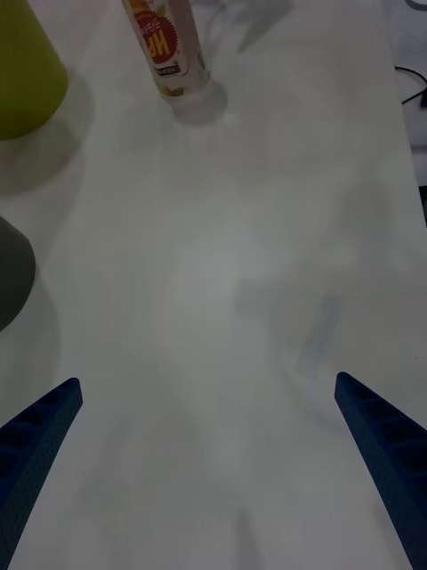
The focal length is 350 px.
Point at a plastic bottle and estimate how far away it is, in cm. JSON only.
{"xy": [174, 54], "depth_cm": 37.9}
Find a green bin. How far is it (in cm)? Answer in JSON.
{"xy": [22, 71], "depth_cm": 43.3}
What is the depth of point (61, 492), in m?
0.329
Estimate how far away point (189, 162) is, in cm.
42.0
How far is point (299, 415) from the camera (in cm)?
30.9
